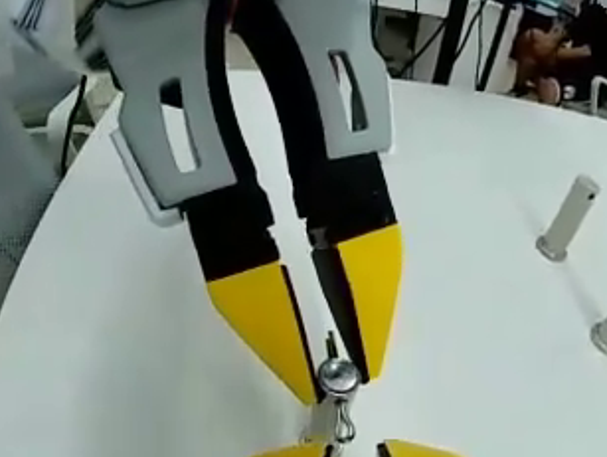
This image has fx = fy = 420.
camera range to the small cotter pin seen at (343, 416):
13.3 centimetres.
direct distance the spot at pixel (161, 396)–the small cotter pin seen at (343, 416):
8.9 centimetres.
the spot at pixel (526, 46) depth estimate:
176.7 centimetres.
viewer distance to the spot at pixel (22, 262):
22.8 centimetres.
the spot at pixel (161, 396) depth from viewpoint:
17.2 centimetres.
